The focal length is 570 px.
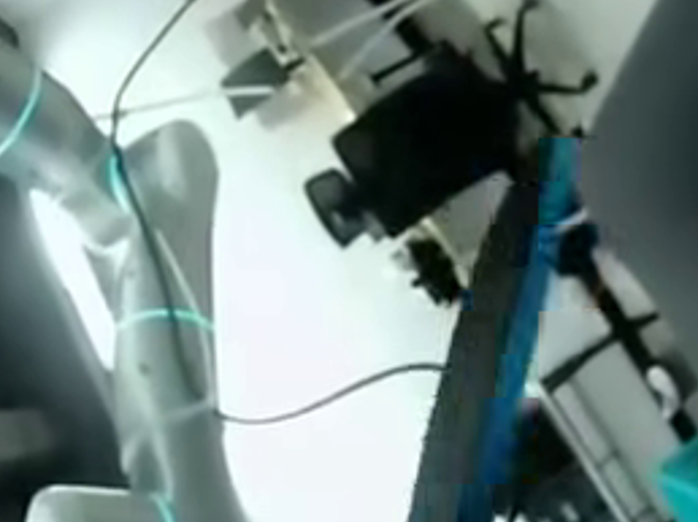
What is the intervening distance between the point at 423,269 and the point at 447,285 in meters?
0.142

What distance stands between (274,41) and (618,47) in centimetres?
217.9

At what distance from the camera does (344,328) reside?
10.133 feet

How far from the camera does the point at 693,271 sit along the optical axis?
545 mm

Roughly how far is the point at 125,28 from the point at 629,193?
4112 mm

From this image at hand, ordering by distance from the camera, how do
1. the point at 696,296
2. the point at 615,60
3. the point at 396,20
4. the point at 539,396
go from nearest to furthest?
the point at 696,296, the point at 615,60, the point at 539,396, the point at 396,20

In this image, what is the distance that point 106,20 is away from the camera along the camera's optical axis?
382.9 cm

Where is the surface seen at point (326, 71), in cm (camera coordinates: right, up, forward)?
(-13.9, 94.3, 274.2)

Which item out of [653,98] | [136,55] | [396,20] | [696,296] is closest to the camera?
[653,98]

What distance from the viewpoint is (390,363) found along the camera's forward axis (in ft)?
9.875

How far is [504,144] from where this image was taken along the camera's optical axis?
2093mm

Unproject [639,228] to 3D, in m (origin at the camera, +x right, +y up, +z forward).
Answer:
(0.343, 0.049, 0.624)

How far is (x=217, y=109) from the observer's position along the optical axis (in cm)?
349.2

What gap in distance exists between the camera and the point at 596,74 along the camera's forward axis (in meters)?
1.859

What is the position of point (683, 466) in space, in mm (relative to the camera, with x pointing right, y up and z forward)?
(354, -212, 504)

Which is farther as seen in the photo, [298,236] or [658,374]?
[298,236]

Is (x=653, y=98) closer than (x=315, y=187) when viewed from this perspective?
Yes

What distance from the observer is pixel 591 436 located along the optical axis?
8.974 feet

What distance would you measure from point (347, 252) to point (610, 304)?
1470mm

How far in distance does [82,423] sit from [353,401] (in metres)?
1.595

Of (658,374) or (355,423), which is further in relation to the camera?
(355,423)

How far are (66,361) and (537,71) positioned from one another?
2892 millimetres

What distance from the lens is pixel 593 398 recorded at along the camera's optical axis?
2774 mm
